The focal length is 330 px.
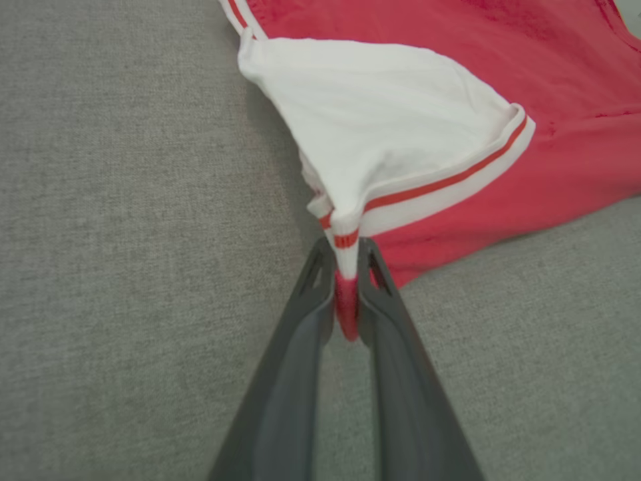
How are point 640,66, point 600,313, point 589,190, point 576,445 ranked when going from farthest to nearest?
point 640,66
point 589,190
point 600,313
point 576,445

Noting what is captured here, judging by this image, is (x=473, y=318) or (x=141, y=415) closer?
(x=141, y=415)

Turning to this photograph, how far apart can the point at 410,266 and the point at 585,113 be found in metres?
0.189

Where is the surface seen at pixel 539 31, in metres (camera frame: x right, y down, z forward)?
(0.173, -0.166, 0.239)

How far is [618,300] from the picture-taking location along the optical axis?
162mm

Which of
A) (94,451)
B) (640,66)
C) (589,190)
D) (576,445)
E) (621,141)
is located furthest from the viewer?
(640,66)

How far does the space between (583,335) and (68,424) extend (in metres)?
0.209

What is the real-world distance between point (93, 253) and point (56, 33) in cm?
12.4

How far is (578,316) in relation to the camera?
5.99 inches

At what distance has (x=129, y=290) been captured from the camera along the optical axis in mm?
115

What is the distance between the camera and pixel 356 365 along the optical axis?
122 millimetres

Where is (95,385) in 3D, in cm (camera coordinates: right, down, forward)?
(-7.1, 4.5, 10.4)

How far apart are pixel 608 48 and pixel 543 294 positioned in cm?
25.8

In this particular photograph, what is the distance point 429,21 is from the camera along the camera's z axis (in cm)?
21.8

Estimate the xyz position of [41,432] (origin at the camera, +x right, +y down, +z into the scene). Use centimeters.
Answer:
(-8.3, 5.7, 9.7)

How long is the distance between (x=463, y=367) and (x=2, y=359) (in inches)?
6.32

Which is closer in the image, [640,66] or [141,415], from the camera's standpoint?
[141,415]

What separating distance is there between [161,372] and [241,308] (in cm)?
3.2

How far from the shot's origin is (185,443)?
0.104 meters

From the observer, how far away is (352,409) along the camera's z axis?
0.117 m

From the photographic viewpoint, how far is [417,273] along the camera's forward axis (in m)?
0.141

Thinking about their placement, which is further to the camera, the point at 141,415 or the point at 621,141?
the point at 621,141

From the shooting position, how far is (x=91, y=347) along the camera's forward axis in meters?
0.107
